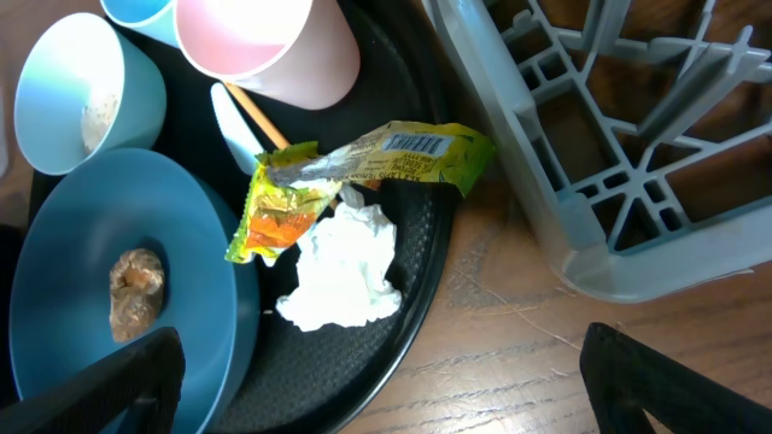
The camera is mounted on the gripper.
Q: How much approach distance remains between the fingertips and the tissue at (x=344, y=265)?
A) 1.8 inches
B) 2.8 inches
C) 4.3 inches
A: C
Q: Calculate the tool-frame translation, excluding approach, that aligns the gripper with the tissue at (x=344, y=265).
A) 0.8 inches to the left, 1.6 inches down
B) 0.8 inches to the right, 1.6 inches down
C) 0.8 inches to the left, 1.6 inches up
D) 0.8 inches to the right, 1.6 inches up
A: A
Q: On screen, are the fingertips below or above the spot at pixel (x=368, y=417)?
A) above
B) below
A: A
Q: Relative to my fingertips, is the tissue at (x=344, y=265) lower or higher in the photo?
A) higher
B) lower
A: A
